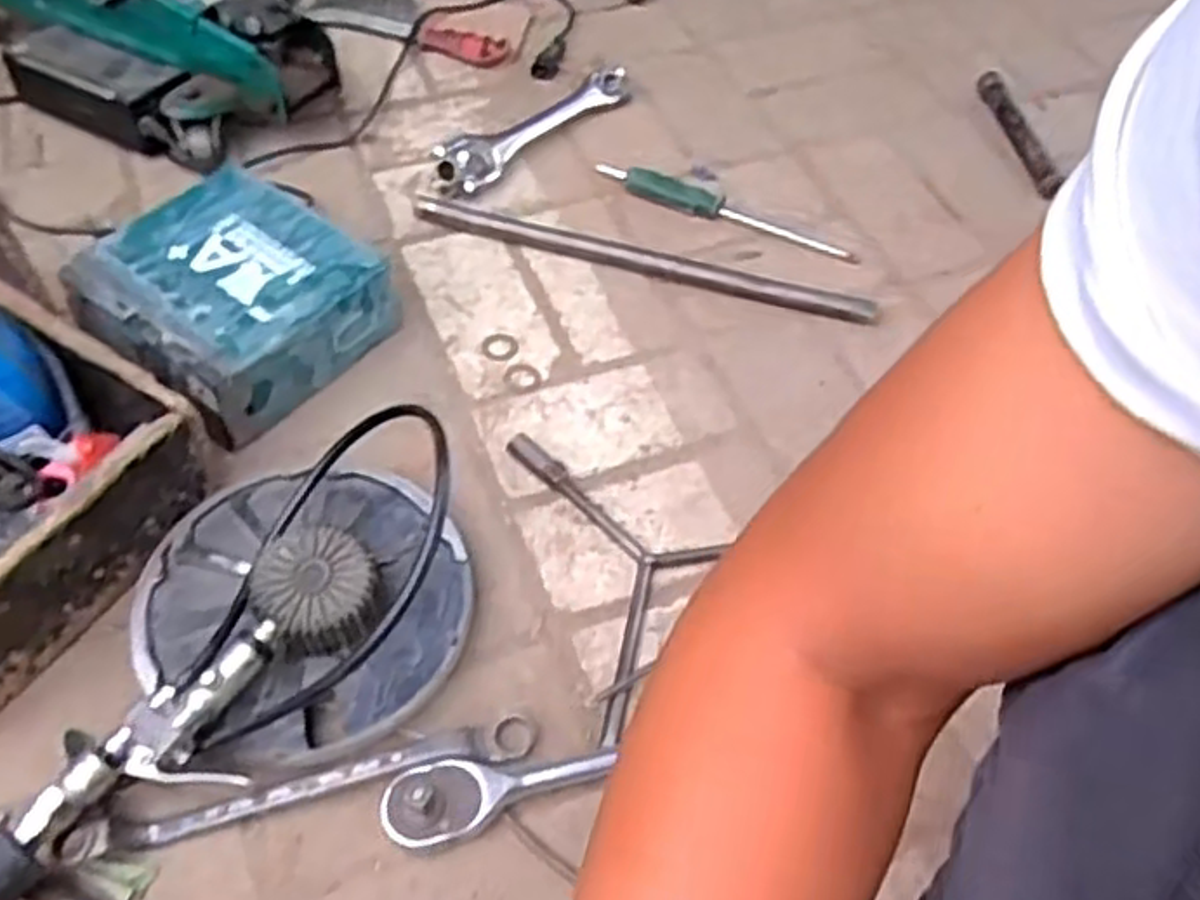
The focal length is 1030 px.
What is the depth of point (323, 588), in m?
0.584
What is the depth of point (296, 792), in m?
0.569
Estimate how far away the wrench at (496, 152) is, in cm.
96.0
